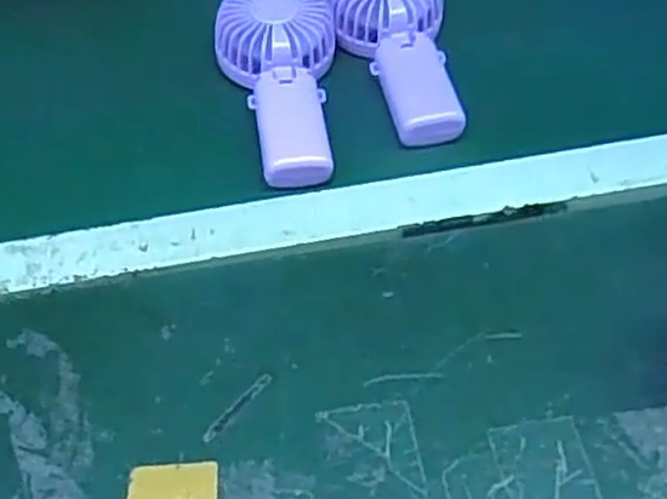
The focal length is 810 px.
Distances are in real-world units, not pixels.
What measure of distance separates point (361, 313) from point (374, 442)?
0.275ft

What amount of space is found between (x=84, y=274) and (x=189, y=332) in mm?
79

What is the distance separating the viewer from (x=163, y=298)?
479 millimetres

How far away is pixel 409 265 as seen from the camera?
49.4cm

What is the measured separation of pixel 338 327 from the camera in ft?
1.53

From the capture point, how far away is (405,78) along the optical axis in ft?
1.90

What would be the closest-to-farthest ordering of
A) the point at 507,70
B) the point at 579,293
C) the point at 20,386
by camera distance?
the point at 20,386, the point at 579,293, the point at 507,70

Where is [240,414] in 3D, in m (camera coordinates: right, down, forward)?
(-0.050, 0.089, 0.429)

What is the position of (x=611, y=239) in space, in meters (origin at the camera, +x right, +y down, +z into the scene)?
(0.173, -0.006, 0.518)

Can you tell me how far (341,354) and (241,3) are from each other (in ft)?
0.95

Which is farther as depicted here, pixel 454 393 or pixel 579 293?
pixel 579 293

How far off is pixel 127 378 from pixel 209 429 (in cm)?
5.8

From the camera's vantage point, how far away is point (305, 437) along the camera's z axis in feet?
1.37

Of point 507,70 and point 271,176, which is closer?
point 271,176

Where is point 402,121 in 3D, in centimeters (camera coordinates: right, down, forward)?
(4.6, -8.6, 55.7)

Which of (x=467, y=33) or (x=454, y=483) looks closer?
(x=454, y=483)

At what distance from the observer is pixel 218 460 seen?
0.41m

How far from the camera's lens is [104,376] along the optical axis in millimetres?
444

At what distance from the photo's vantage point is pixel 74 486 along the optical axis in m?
0.40

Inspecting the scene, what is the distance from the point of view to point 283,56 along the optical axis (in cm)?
58.1

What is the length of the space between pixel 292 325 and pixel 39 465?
0.515 feet

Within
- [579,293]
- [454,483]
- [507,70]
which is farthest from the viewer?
[507,70]

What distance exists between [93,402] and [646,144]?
1.258ft
